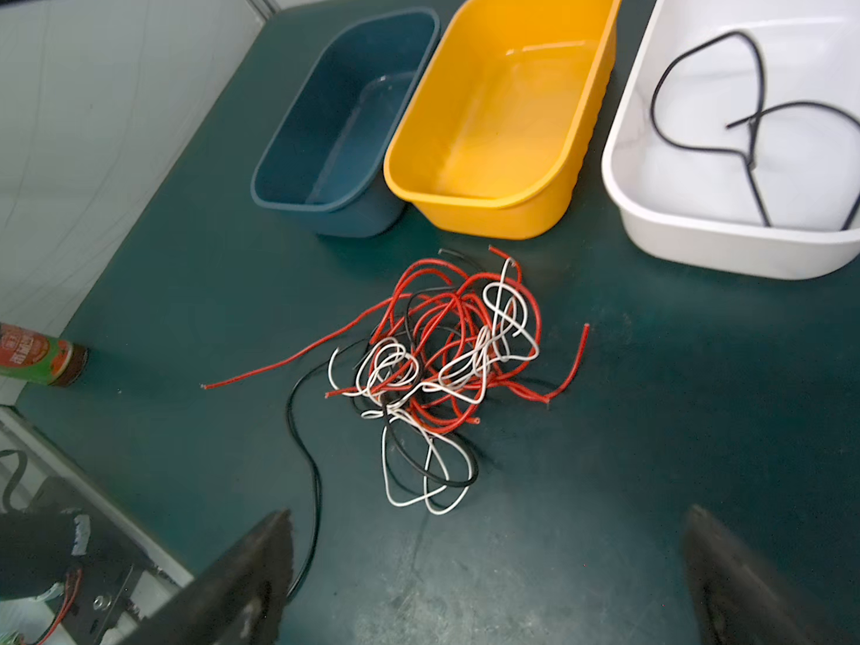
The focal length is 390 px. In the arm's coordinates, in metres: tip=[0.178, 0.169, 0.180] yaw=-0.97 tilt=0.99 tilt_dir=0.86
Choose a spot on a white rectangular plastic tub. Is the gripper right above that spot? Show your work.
White rectangular plastic tub: at (856, 33)
Spot straight below the gripper: (587, 524)
Gap right in the picture: about 0.237 m
Gap up in the picture: about 0.303 m
Picture right, in the arm's axes = (cos(yaw), sin(yaw)) = (cos(-0.97), sin(-0.97)) = (0.565, -0.825)
Picture up, in the arm's axes = (-sin(yaw), cos(yaw)) = (0.825, 0.565)
Move = gap right * picture right + gap up * picture up = 0.237 * (0.565, -0.825) + 0.303 * (0.825, 0.565) = (0.384, -0.024) m
New position = tip + move = (0.178, 0.169) + (0.384, -0.024) = (0.562, 0.145) m
Distance to move = sqrt(0.384^2 + (-0.024)^2) = 0.385 m
Lined up (within 0.02 m)? 0.385 >= 0.02, so no
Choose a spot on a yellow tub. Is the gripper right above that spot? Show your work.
Yellow tub: at (489, 142)
Spot straight below the gripper: (587, 524)
Gap right in the picture: about -0.056 m
Gap up in the picture: about 0.318 m
Picture right, in the arm's axes = (cos(yaw), sin(yaw)) = (cos(-0.97), sin(-0.97)) = (0.565, -0.825)
Picture up, in the arm's axes = (-sin(yaw), cos(yaw)) = (0.825, 0.565)
Move = gap right * picture right + gap up * picture up = -0.056 * (0.565, -0.825) + 0.318 * (0.825, 0.565) = (0.231, 0.226) m
New position = tip + move = (0.178, 0.169) + (0.231, 0.226) = (0.409, 0.395) m
Distance to move = sqrt(0.231^2 + 0.226^2) = 0.323 m
Lined up (within 0.02 m)? 0.323 >= 0.02, so no
